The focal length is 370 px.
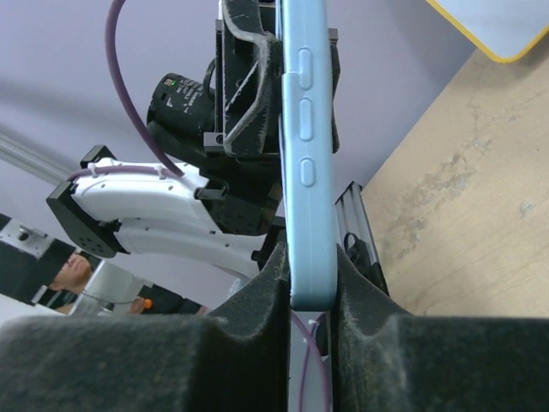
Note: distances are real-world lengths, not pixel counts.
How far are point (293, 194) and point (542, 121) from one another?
377 mm

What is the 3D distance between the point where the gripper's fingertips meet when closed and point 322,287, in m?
0.06

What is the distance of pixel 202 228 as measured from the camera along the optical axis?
44.9cm

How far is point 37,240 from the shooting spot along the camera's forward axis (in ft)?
3.72

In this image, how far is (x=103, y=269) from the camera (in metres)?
1.18

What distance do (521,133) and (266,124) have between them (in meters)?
0.33

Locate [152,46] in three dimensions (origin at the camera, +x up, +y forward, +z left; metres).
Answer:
(0.264, 0.645, 0.201)

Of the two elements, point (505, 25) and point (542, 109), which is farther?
point (505, 25)

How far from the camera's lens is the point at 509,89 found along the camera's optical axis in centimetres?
42.3

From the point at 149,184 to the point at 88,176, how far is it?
0.10 m

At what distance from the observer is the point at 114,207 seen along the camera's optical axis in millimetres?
439

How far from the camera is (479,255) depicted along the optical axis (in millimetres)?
338

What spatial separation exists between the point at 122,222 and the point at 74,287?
2.748ft

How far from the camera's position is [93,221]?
0.47 m

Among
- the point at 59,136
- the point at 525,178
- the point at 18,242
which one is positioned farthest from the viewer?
the point at 18,242

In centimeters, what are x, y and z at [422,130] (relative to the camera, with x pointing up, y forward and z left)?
(12.1, 58.0, -23.9)

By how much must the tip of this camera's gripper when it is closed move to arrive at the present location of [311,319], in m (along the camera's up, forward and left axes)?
(-0.162, 0.436, -0.045)

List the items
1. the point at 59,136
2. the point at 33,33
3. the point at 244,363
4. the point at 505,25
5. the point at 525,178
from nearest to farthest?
the point at 244,363 → the point at 525,178 → the point at 505,25 → the point at 33,33 → the point at 59,136

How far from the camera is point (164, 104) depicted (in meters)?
0.30

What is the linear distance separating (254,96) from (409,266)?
0.33 metres

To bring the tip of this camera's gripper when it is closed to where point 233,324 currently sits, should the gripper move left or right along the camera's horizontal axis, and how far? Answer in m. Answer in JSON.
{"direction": "left", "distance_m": 0.023}

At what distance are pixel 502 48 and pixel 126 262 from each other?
928 millimetres

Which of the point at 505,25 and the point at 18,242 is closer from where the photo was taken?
the point at 505,25

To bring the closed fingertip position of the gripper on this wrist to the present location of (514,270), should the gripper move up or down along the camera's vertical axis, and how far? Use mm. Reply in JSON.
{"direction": "down", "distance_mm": 37}

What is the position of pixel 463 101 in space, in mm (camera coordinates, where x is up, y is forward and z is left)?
(150, 508, -271)

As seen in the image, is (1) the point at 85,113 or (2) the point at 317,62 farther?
(1) the point at 85,113

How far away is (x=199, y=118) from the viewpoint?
0.30 metres
